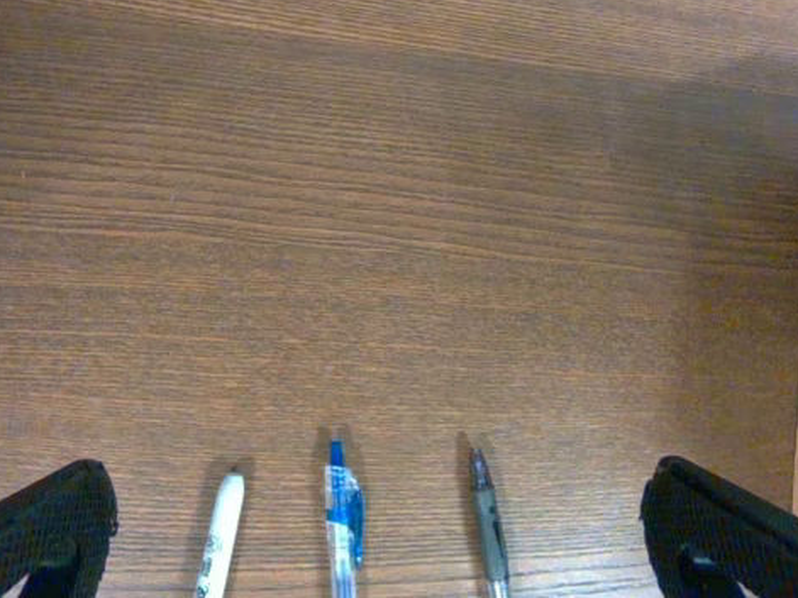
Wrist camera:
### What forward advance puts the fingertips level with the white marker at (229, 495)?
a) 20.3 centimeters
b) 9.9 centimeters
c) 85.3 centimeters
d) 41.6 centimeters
b

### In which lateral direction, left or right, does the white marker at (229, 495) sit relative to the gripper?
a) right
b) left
b

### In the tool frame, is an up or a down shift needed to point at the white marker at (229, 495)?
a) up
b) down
b

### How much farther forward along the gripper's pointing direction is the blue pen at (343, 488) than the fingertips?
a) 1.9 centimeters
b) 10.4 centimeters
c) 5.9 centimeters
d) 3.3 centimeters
b

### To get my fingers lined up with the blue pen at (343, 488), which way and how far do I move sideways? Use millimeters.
left by 19 millimeters

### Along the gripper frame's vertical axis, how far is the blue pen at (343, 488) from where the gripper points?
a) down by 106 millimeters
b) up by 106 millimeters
a

